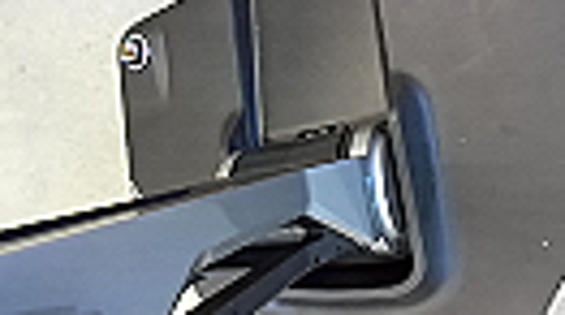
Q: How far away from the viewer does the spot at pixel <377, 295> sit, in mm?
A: About 374 mm.
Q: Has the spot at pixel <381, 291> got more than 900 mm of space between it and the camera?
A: No.
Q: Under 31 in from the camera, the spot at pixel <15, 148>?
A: No.
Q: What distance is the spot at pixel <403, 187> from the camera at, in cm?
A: About 35.5 cm.
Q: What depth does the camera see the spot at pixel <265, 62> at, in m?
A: About 0.528 m.
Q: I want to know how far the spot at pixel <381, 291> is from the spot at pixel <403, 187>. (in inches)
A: About 4.1 in.
